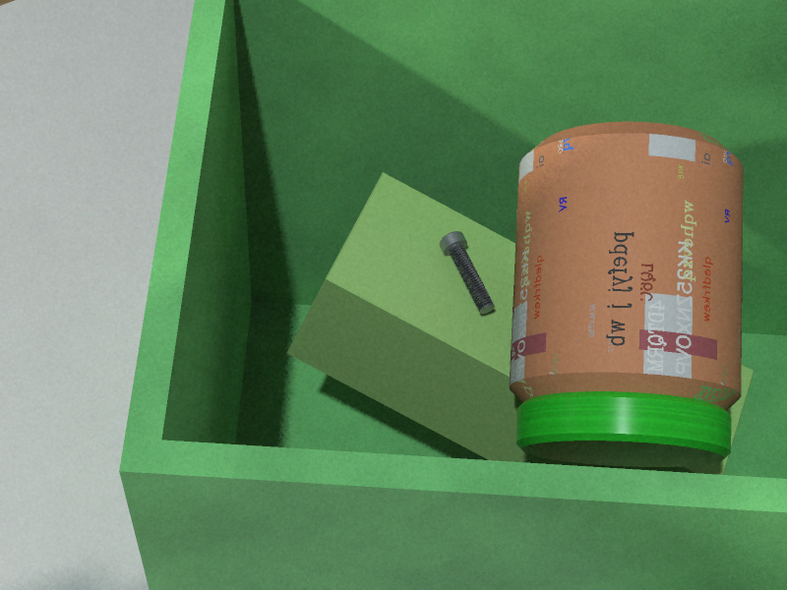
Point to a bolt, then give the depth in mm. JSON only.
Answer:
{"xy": [466, 269], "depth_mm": 510}

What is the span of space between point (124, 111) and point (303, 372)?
0.177 meters

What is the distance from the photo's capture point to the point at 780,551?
41.0cm

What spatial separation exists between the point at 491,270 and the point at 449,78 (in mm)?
73

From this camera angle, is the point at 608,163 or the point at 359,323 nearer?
the point at 608,163

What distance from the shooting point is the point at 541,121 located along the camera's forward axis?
0.551 meters

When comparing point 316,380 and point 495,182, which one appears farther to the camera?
point 316,380

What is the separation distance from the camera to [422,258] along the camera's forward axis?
0.515m

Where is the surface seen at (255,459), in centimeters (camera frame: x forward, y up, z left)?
(38.9, -4.4, 3.7)

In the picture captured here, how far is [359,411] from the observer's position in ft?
2.107

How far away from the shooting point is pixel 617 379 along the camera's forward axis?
435 mm

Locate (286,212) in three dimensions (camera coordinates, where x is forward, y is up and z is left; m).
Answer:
(0.609, 0.035, 0.045)

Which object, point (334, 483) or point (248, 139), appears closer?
point (334, 483)

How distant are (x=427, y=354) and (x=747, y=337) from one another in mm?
222

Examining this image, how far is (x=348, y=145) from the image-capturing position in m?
0.569

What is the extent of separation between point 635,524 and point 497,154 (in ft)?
0.686

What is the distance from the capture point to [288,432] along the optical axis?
635mm

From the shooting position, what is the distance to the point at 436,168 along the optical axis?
579mm
